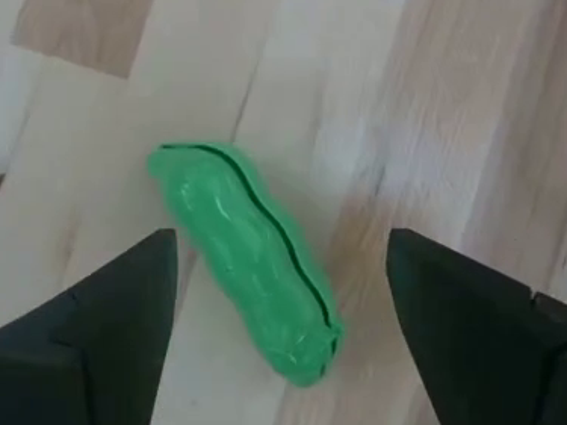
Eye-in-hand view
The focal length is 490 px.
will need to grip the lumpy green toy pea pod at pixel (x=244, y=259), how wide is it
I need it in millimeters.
~31 millimeters
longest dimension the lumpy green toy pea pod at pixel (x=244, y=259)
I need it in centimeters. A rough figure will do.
~8 centimeters
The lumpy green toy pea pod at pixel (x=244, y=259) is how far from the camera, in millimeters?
~150 millimeters
